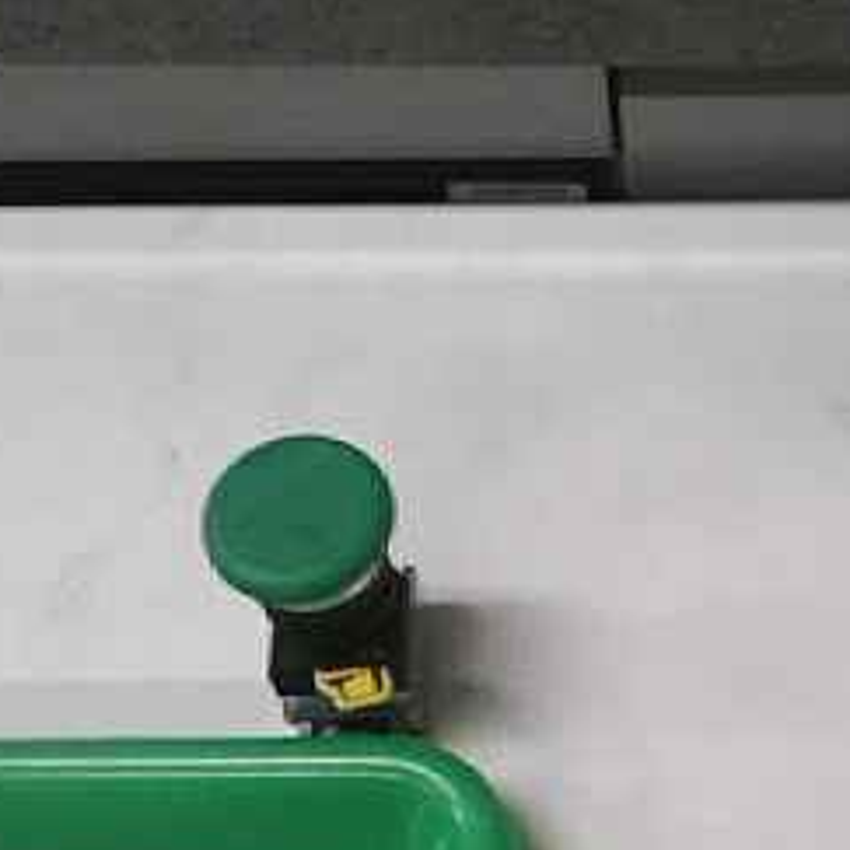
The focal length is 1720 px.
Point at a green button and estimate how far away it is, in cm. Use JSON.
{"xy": [299, 522], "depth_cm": 34.2}
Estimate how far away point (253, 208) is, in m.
0.489
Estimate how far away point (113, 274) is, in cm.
47.7
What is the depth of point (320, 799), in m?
0.373
